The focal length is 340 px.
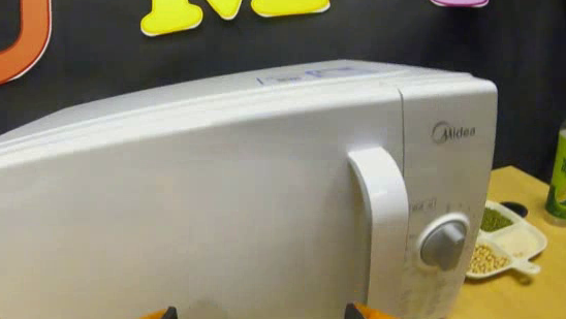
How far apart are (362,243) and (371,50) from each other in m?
0.506

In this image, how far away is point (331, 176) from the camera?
172mm

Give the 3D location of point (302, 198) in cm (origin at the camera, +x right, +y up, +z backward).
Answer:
(1.0, -2.4, -17.4)

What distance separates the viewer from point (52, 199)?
147 mm

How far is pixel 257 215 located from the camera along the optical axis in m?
0.173

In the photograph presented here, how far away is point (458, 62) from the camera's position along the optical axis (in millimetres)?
596

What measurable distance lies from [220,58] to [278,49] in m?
0.104

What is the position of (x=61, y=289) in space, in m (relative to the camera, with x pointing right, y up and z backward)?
(-0.148, -0.098, -0.168)

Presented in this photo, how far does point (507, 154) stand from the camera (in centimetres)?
62.0

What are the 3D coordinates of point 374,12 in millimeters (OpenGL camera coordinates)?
(179, 323, -566)

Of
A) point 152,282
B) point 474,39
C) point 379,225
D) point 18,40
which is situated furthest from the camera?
point 474,39

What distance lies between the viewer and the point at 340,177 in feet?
0.567

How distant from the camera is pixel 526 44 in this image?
0.545 meters

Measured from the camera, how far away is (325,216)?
0.591 feet

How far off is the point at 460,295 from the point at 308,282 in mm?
210

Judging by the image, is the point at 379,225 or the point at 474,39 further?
the point at 474,39

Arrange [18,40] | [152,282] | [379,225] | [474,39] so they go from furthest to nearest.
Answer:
[474,39] → [18,40] → [152,282] → [379,225]

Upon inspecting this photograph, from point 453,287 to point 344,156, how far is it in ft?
0.573

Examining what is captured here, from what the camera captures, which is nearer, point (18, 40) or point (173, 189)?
point (173, 189)

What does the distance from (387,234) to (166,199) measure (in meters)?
0.115

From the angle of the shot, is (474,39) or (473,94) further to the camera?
(474,39)

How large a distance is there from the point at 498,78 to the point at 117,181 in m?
0.730

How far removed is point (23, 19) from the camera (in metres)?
0.427
